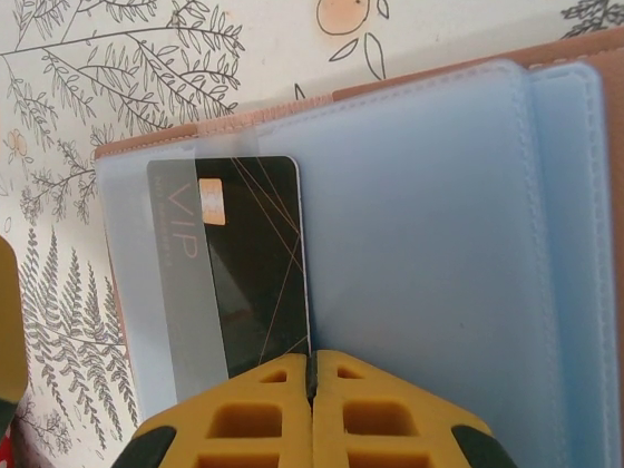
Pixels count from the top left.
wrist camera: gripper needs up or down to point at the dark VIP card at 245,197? Direction: up.
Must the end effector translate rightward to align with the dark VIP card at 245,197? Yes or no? no
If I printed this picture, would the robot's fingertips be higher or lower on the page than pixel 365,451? The robot's fingertips are higher in the picture.
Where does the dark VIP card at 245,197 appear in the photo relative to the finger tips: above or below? The dark VIP card at 245,197 appears above the finger tips in the photo.
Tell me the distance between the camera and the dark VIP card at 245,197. Around 102 mm.
